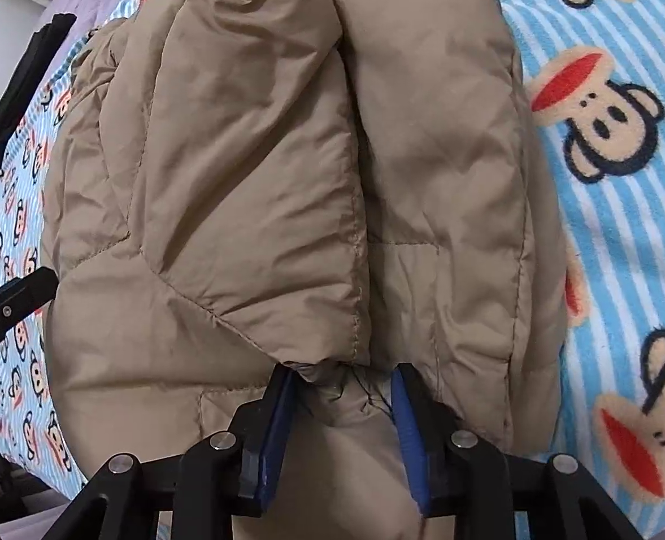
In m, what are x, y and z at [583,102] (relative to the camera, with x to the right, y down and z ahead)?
(0.127, -0.089, 0.128)

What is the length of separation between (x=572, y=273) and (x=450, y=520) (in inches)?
4.53

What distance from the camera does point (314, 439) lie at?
106 mm

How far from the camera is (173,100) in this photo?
9.8cm

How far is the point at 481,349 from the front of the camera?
0.298ft

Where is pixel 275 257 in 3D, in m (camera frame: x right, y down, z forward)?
(-0.016, -0.004, 0.098)

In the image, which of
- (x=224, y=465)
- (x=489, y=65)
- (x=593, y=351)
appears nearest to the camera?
(x=224, y=465)

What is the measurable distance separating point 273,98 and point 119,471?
11.4 centimetres

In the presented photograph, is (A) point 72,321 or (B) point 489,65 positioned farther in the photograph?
(A) point 72,321

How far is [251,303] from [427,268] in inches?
2.15

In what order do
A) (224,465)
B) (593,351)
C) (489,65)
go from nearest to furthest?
1. (224,465)
2. (489,65)
3. (593,351)

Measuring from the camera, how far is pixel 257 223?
99mm

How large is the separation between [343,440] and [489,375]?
2.04 inches

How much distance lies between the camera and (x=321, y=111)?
104 millimetres

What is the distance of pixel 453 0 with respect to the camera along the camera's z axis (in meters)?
0.088

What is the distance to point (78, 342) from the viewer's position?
0.123 meters

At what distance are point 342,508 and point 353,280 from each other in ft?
0.244

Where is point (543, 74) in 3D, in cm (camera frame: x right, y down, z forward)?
(11.1, -10.6, 13.9)

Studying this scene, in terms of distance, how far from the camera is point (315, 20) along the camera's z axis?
0.100 metres

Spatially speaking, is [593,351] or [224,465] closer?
[224,465]

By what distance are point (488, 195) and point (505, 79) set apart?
0.133ft

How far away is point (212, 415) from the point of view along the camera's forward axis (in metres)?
0.106

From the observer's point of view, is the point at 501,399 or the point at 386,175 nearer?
the point at 501,399
